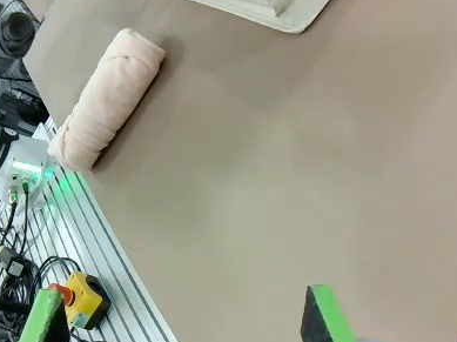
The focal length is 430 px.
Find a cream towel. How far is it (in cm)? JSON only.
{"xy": [125, 74], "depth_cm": 54.9}
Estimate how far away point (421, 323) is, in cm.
26.7
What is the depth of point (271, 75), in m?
0.440
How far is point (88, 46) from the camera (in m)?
0.803
